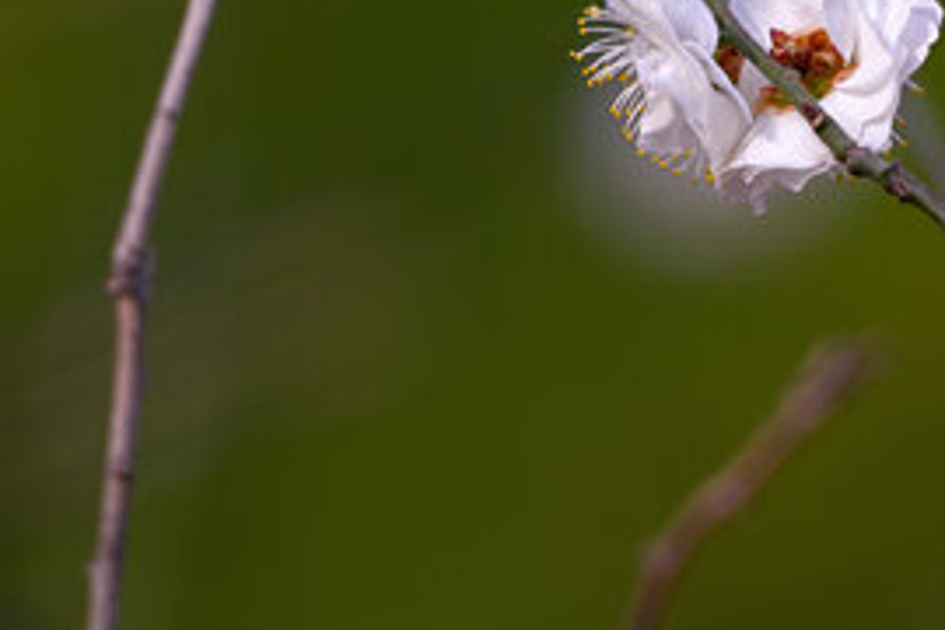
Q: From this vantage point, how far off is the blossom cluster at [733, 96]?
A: 30 cm or so.
